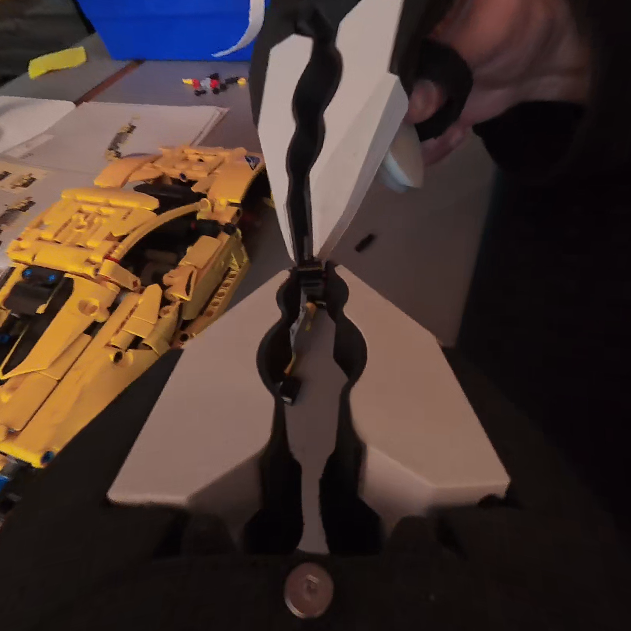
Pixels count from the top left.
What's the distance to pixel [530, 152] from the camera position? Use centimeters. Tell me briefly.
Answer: The estimated depth of pixel [530, 152] from the camera is 27.5 centimeters.
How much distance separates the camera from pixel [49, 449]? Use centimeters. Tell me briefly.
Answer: The range from the camera to pixel [49, 449] is 16.7 centimeters.
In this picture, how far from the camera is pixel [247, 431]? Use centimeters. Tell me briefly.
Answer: Measured from the camera, pixel [247, 431] is 7.5 centimeters away.
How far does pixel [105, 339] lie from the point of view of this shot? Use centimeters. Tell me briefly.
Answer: Along the camera's viewing axis, pixel [105, 339] is 19.5 centimeters out.
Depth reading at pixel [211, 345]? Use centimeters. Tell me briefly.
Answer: The distance from the camera to pixel [211, 345] is 9.6 centimeters.
